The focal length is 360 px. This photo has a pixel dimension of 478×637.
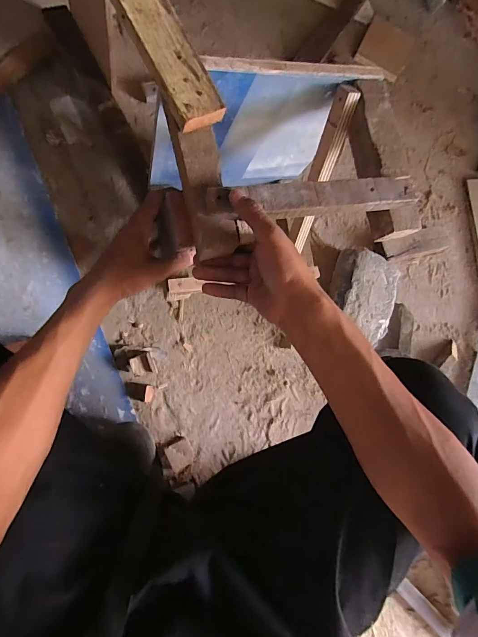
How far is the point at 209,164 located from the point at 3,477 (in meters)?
0.331

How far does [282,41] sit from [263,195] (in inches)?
26.66

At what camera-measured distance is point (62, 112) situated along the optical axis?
670 mm

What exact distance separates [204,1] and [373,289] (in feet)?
2.438

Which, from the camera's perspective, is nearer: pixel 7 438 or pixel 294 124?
pixel 7 438

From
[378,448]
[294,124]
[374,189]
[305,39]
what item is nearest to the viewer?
[378,448]

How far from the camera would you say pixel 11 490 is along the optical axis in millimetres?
273

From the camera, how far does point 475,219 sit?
0.863 metres

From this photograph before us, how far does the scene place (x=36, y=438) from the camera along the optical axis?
29.6 cm

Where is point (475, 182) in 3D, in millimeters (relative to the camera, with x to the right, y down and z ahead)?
(572, -331, 874)

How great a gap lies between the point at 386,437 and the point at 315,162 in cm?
38.1

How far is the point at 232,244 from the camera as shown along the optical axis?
372mm

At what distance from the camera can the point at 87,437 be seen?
42.6 cm

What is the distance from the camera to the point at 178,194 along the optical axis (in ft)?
1.291

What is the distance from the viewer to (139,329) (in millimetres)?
662

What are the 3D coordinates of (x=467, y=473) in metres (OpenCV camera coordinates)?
(0.183, 0.124, 0.293)

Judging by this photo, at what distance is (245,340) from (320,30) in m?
0.737

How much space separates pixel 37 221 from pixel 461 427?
71.0 centimetres

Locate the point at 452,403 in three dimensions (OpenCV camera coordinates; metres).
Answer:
(0.217, 0.086, 0.371)

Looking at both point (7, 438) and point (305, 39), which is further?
point (305, 39)

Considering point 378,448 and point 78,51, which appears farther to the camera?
point 78,51

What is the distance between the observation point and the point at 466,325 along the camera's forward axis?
82.8cm

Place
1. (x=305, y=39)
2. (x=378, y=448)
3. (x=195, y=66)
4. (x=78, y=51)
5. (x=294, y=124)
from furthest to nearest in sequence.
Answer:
(x=305, y=39)
(x=78, y=51)
(x=294, y=124)
(x=195, y=66)
(x=378, y=448)
